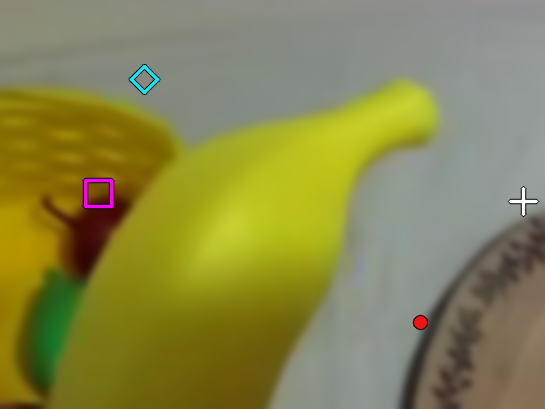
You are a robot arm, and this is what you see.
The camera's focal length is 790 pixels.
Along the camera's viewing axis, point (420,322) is 50 centimetres out.
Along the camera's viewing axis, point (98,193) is 48 centimetres out.
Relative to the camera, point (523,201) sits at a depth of 54 centimetres.
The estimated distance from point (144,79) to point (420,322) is 25 centimetres.
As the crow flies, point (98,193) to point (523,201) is 29 centimetres.
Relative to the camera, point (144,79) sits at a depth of 55 centimetres.
